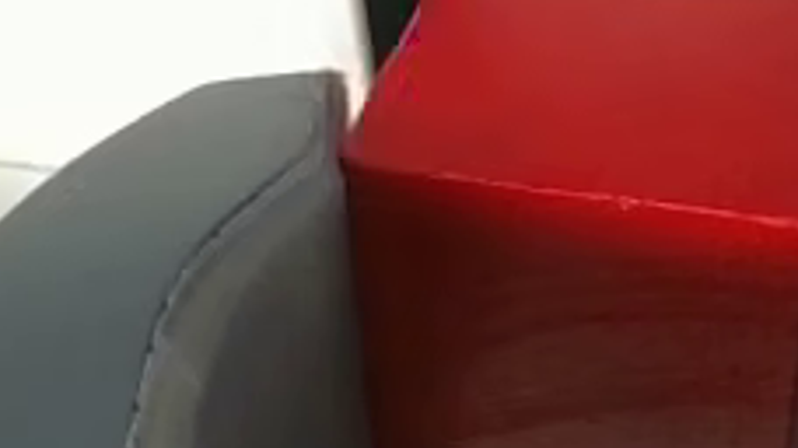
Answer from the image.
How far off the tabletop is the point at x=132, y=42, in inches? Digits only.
0.0
